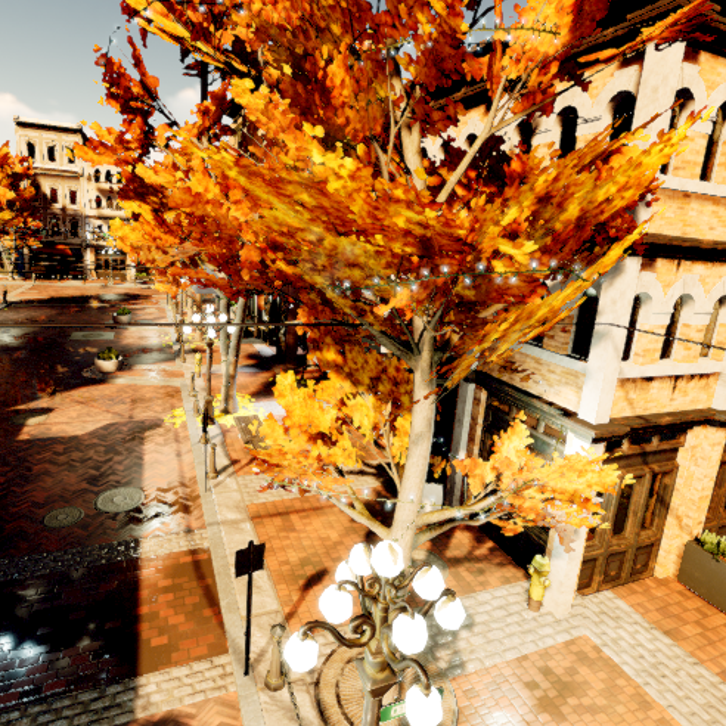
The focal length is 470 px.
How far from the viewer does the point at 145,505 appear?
1027 cm

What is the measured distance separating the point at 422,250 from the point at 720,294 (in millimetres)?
6932

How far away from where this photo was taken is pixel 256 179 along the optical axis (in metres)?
3.31

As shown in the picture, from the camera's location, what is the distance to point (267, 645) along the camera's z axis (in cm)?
705

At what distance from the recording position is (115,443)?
12.9 meters

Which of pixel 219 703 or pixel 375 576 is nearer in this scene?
pixel 375 576

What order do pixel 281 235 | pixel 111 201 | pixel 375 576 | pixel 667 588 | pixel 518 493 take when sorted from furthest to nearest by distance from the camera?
pixel 111 201, pixel 667 588, pixel 518 493, pixel 281 235, pixel 375 576

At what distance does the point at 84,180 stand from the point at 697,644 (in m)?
52.5

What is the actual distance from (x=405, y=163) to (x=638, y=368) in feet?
17.0

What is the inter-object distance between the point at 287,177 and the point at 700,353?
27.5 ft

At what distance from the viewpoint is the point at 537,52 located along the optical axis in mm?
4018

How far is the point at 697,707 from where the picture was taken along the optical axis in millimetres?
6920

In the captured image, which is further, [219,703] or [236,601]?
[236,601]

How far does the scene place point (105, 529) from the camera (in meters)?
9.37

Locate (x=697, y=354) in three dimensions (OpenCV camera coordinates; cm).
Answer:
(555, -16, 822)

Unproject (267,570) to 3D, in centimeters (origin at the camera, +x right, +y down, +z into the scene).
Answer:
(-173, 367, 854)

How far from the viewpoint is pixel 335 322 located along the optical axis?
552 cm

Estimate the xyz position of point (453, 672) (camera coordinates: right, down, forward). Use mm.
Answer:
(1252, 4346, 6995)

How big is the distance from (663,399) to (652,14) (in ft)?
18.4

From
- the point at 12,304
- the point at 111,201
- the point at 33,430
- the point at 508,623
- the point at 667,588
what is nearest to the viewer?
the point at 508,623

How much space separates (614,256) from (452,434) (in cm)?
721

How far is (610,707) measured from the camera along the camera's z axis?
680cm

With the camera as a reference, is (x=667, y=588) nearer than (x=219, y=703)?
No
